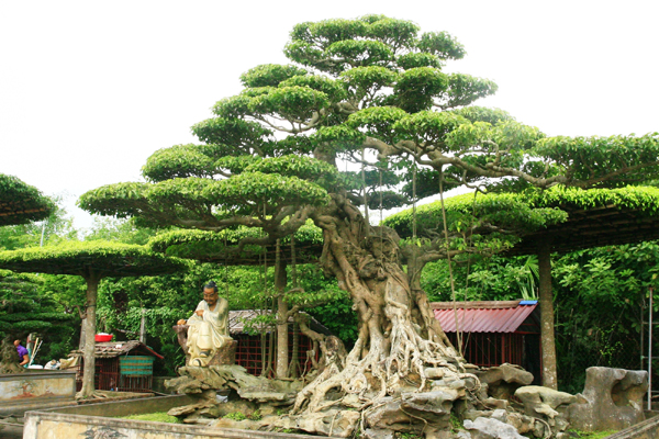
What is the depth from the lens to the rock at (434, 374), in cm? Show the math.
Edges: (424, 373), (444, 373)
Real span parallel to the image plane ~ 29.1 cm
Span in the image = 444 - 424 = 20 px
Focal length ~ 560 px
Distance = focal length * real span / span in the image = 560 * 29.1 / 20 = 814.8 cm
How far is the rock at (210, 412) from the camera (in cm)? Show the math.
Edges: (197, 414), (219, 407)
Real span parallel to the image plane ~ 35.3 cm
Span in the image = sqrt((219 - 197)**2 + (414 - 407)**2) = 23 px
Distance = focal length * real span / span in the image = 560 * 35.3 / 23 = 859.5 cm
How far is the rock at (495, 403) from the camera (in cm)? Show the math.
Edges: (482, 401), (508, 405)
Real span parallel to the image plane ~ 38.3 cm
Span in the image = sqrt((508 - 482)**2 + (405 - 401)**2) = 26 px
Distance = focal length * real span / span in the image = 560 * 38.3 / 26 = 824.9 cm
